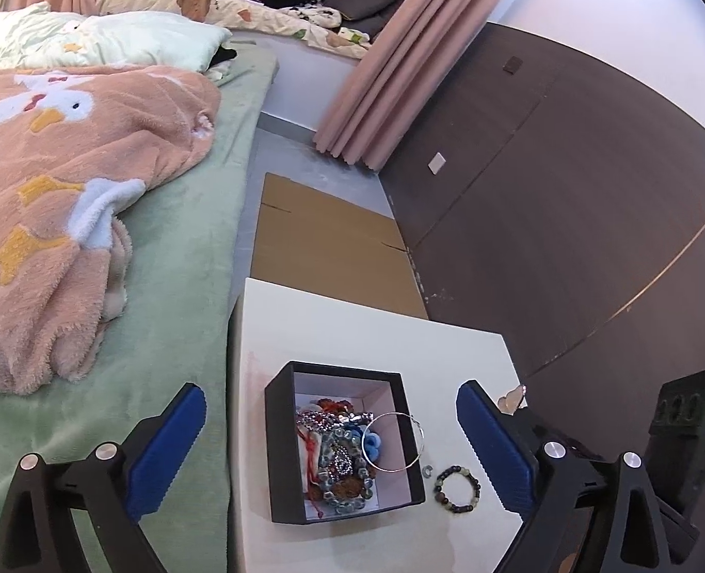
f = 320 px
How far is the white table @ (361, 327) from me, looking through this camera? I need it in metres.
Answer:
0.365 m.
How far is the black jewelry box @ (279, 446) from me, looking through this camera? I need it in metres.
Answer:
0.203 m.
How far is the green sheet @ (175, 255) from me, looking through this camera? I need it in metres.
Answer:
0.291 m.
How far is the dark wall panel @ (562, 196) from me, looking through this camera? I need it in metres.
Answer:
0.796 m.
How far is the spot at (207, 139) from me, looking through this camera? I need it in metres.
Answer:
0.418 m.
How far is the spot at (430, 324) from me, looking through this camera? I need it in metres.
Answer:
0.437 m.
